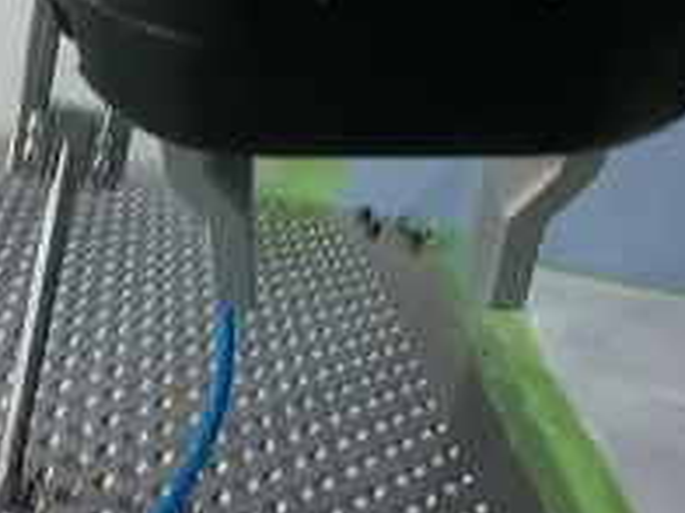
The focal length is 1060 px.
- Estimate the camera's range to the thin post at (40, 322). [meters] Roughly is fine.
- 0.31 meters
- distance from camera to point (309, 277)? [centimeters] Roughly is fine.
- 59 centimeters
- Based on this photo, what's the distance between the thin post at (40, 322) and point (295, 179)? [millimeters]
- 444 millimeters
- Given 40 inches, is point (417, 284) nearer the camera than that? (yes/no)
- Yes
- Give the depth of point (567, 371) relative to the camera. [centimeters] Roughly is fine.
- 57 centimeters
